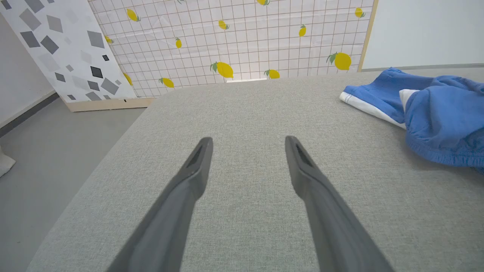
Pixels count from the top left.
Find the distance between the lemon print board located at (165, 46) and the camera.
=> approximately 35.9 in
